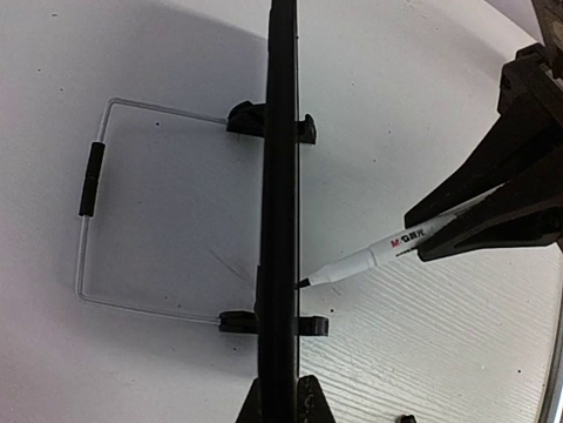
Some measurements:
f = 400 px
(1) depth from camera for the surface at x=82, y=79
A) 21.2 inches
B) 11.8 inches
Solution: B
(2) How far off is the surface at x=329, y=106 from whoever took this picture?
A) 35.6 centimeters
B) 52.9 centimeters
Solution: A
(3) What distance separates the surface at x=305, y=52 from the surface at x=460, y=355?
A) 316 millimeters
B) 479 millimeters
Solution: A
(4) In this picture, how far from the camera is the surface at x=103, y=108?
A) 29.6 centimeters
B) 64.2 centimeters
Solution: A
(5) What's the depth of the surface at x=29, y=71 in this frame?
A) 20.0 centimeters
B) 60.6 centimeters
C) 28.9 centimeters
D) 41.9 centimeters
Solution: C
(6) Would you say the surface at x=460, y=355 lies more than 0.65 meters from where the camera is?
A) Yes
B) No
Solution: B
